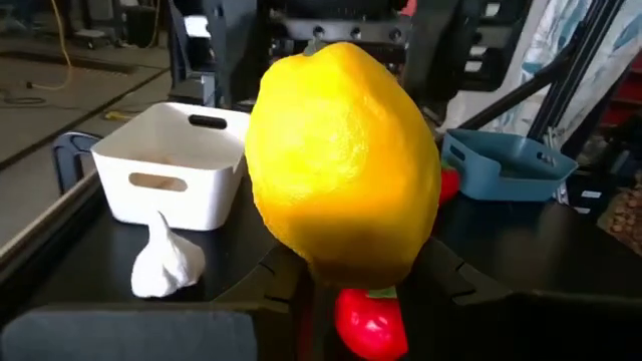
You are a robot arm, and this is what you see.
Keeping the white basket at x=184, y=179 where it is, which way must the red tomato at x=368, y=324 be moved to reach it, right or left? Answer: Left.
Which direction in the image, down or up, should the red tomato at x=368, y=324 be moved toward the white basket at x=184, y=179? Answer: Up.
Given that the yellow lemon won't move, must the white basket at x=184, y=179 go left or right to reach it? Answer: Right.
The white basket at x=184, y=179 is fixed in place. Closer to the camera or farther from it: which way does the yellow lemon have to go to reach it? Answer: Farther.
